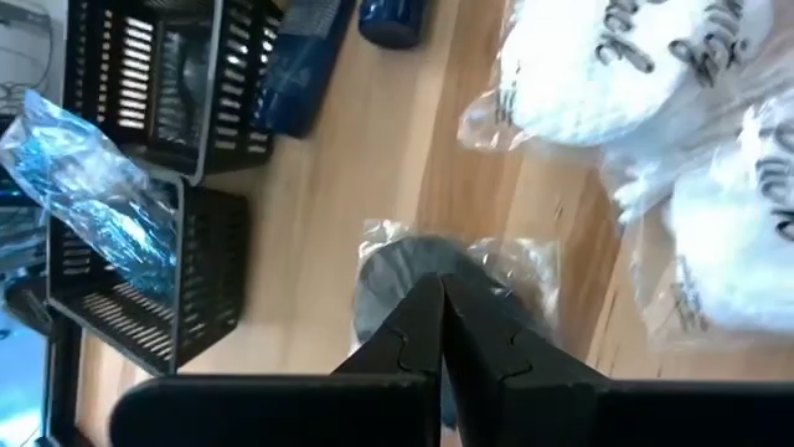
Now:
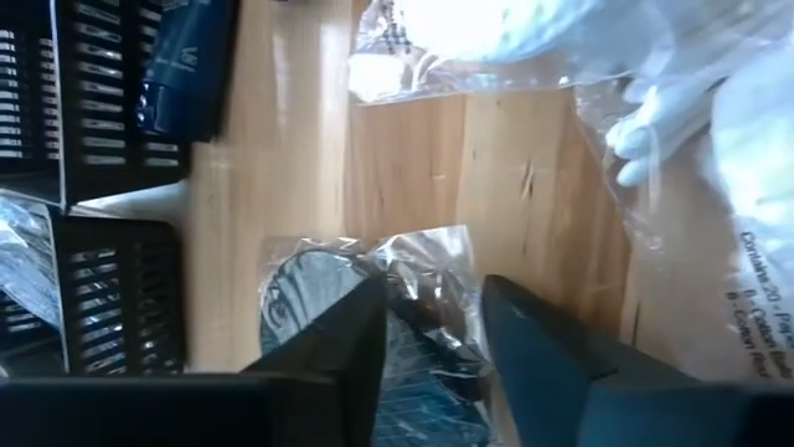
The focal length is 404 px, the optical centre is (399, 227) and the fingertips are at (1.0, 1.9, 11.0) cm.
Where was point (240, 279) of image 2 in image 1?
[310, 246]
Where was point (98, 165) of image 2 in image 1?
[220, 149]
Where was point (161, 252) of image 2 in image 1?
[238, 220]
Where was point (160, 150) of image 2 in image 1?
[256, 140]
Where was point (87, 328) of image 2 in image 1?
[190, 276]
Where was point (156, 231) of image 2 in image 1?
[240, 204]
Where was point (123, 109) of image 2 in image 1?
[241, 106]
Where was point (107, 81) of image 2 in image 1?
[236, 84]
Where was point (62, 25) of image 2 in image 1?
[221, 42]
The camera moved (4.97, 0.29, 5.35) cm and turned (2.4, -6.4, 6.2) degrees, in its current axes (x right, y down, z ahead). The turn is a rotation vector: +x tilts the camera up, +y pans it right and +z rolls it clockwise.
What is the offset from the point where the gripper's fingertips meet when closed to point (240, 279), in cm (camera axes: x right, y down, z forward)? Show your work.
Same point in image 1: (310, 246)
Lens distortion: small
Without the rotation = (310, 246) rotated by (-2.4, 6.4, -6.2) degrees = (360, 269)
Disparity in x = 360 - 240 = 120 px
Pixels from centre = 360 - 399 = -39 px
Depth = (focal length · move right - pixels from centre · move ahead) / disparity = (404 · 4.97 - (-39) · 5.35) / 120 = (2007.88 - (-208.65)) / 120 = 2216.53 / 120 = 18.5 cm
Right of the camera = (x - centre x) · depth / focal length = (240 - 399) · 18.5 / 404 = -7.3 cm
Down from the camera = (y - centre y) · depth / focal length = (279 - 227) · 18.5 / 404 = 2.4 cm
Offset = (right, down, depth) - fingertips = (-7.3, 2.4, 18.5) - (1.0, 1.9, 11.0) = (-8.3, 0.5, 7.5) cm
Would closing now pinch that exact spot? no
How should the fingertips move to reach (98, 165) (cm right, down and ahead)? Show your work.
Same point in image 1: (220, 149)
Lens distortion: small
Without the rotation = (220, 149) rotated by (-2.4, 6.4, -6.2) degrees = (266, 186)
Disparity in x = 266 - 98 = 168 px
Pixels from centre = 266 - 399 = -133 px
Depth = (focal length · move right - pixels from centre · move ahead) / disparity = (404 · 4.97 - (-133) · 5.35) / 168 = (2007.88 - (-711.55)) / 168 = 2719.43 / 168 = 16.2 cm
Right of the camera ≈ -12.3 cm
Down from the camera ≈ -2.5 cm
Offset = (right, down, depth) - fingertips = (-12.3, -2.5, 16.2) - (1.0, 1.9, 11.0) = (-13.3, -4.4, 5.2) cm
Would closing now pinch that exact spot? no
